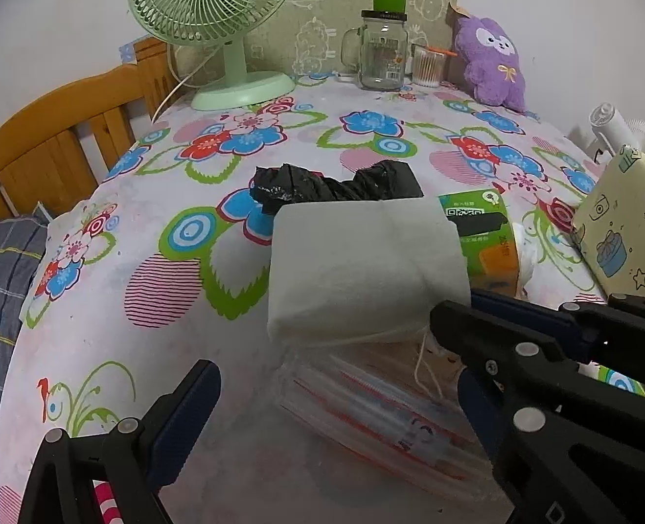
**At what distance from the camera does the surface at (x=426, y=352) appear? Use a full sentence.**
Measured from the camera, the surface at (x=426, y=352) is 130 mm away.

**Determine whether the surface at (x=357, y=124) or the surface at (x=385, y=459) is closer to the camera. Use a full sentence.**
In this photo, of the surface at (x=357, y=124) and the surface at (x=385, y=459), the one closer to the camera is the surface at (x=385, y=459).

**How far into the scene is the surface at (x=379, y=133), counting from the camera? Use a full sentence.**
The surface at (x=379, y=133) has a depth from the camera of 305 mm.

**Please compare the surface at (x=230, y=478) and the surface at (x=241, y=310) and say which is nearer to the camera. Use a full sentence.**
Out of the surface at (x=230, y=478) and the surface at (x=241, y=310), closest to the camera is the surface at (x=230, y=478).

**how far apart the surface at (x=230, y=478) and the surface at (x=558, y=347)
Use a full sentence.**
The segment joining the surface at (x=230, y=478) and the surface at (x=558, y=347) has a length of 132 mm.

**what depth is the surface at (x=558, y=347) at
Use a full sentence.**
The surface at (x=558, y=347) sits 64 mm from the camera.

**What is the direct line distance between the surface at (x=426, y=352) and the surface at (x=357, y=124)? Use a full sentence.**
The real-world distance between the surface at (x=426, y=352) and the surface at (x=357, y=124) is approximately 279 mm.

